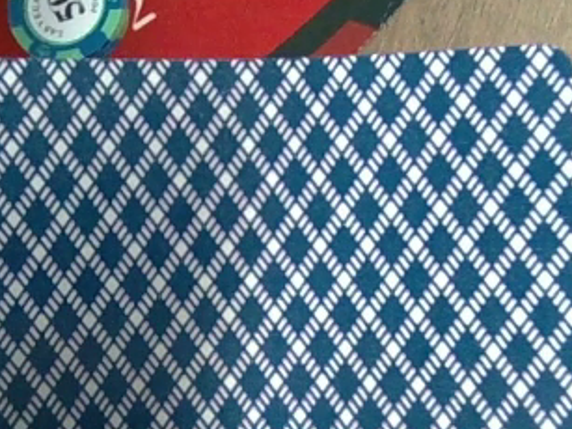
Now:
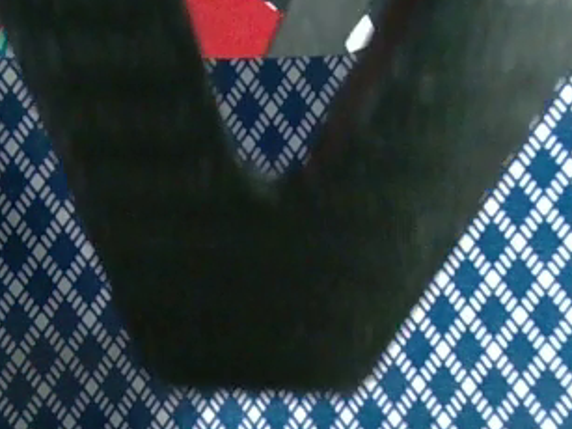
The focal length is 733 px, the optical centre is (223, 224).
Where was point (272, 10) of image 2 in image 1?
out of view
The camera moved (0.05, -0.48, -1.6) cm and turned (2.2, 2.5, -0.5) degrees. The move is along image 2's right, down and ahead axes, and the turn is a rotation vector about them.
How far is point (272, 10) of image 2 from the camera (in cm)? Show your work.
Match in image 1: out of view, so can't triangulate
Estimated depth ≈ 25.8 cm
